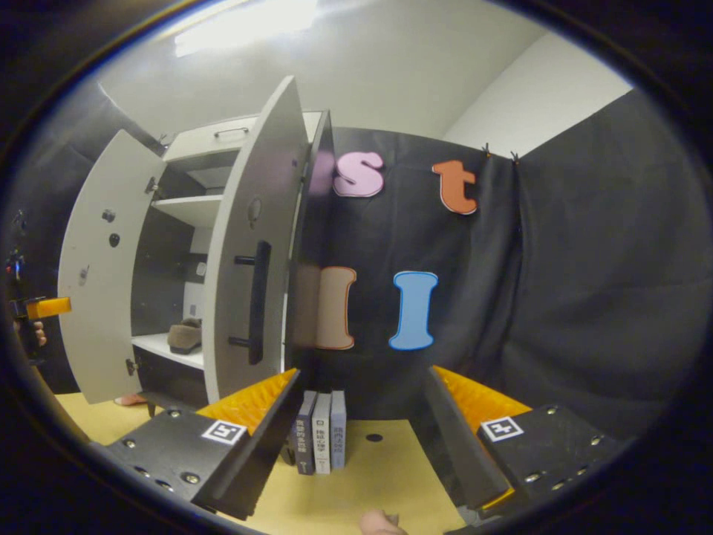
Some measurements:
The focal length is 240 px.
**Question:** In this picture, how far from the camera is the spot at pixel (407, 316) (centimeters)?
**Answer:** around 79.3 cm

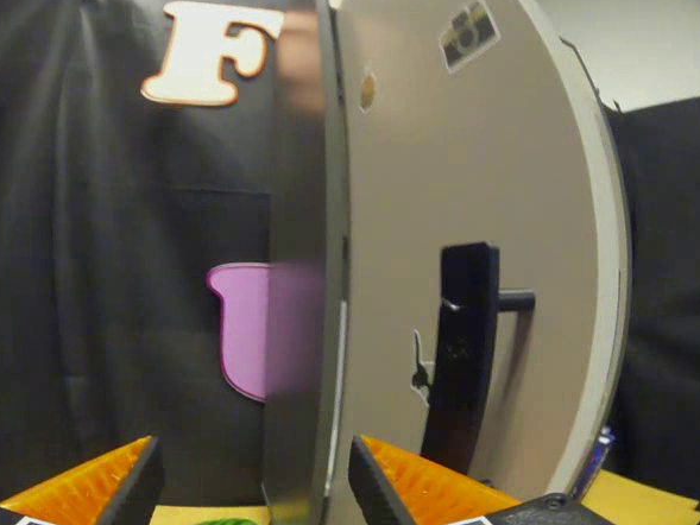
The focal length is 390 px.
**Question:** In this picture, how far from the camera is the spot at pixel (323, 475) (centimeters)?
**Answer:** around 32.8 cm

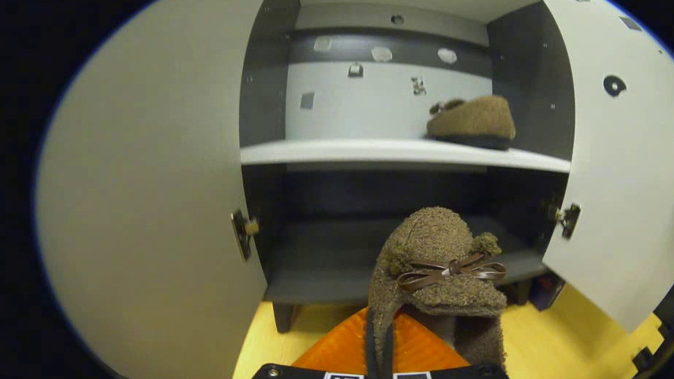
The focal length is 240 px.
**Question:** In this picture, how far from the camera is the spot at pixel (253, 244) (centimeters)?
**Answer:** around 26.9 cm

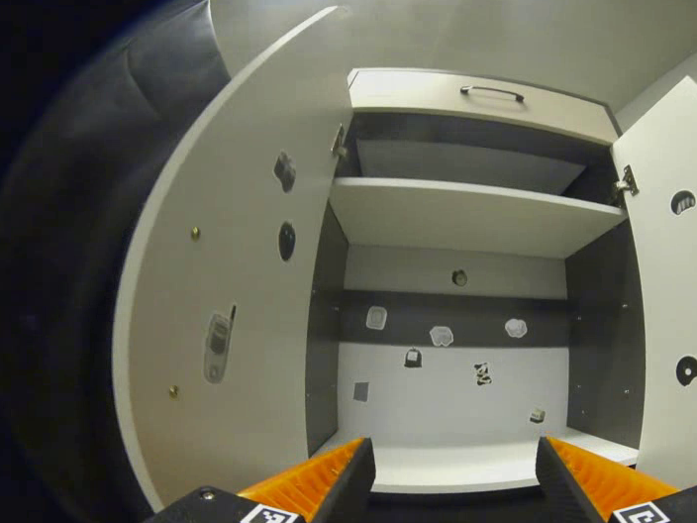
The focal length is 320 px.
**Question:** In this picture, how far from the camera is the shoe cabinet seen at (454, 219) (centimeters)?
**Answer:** around 51.3 cm

